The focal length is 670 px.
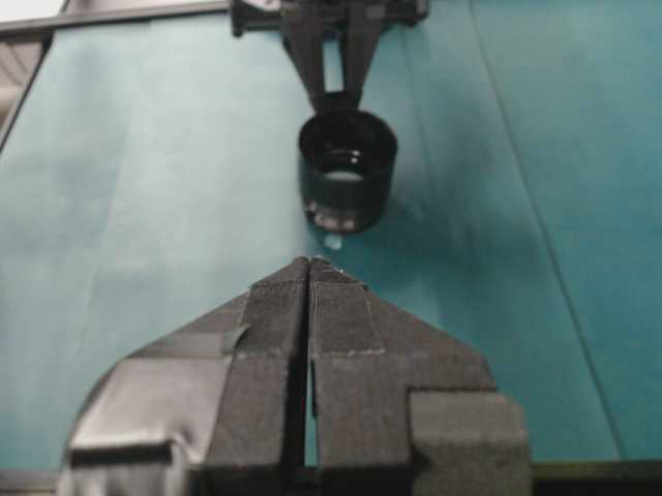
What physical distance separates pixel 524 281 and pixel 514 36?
306 millimetres

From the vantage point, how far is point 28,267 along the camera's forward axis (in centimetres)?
50.6

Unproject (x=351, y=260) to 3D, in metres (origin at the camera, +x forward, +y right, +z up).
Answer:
(0.485, 0.017, -0.002)

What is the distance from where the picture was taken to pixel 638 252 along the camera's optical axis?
46.9 centimetres

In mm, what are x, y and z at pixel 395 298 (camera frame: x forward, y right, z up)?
(460, 47, -27)

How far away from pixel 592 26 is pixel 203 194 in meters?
0.415

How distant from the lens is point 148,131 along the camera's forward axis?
1.973ft

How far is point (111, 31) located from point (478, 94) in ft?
1.302

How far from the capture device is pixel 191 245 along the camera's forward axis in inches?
19.97

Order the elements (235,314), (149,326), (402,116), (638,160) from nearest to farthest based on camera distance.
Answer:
(235,314) < (149,326) < (638,160) < (402,116)

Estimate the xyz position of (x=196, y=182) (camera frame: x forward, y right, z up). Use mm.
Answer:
(553, -108, 62)

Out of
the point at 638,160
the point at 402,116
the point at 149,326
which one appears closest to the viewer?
the point at 149,326

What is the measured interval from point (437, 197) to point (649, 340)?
182 millimetres

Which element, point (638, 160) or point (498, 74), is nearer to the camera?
point (638, 160)

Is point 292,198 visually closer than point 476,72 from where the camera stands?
Yes

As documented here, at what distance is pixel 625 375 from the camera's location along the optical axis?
1.340 ft

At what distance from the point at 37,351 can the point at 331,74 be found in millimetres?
360

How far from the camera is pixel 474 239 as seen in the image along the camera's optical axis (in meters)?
0.489

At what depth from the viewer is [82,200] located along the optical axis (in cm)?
54.9

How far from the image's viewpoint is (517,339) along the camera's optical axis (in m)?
0.430

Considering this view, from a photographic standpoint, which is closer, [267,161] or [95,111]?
[267,161]

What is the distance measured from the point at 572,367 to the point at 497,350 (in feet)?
0.151

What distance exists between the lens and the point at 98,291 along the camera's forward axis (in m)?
0.485
